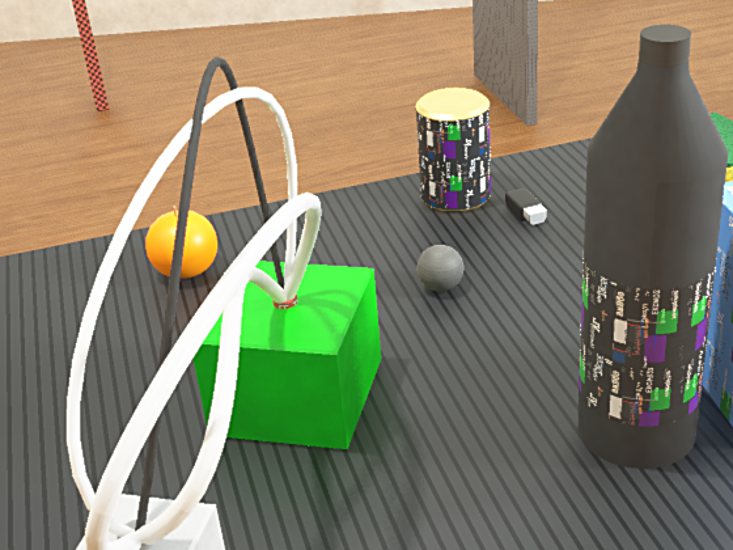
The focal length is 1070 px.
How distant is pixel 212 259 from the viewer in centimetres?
103.1

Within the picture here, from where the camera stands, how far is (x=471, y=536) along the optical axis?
2.391ft

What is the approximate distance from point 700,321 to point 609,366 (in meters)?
0.068

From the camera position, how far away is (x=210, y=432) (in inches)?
22.53

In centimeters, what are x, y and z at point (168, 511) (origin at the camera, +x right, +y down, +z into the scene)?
(-10.5, 12.5, 57.1)

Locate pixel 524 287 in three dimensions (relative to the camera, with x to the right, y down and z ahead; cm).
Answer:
(14.5, 1.1, 98.0)

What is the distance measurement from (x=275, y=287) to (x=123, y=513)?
234mm

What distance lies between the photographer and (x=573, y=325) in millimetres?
924

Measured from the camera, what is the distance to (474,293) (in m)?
0.977

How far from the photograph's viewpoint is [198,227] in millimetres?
1011

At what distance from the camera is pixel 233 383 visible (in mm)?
595

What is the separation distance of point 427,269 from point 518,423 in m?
0.194

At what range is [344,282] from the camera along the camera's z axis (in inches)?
33.03

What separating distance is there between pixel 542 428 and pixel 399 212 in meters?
0.366
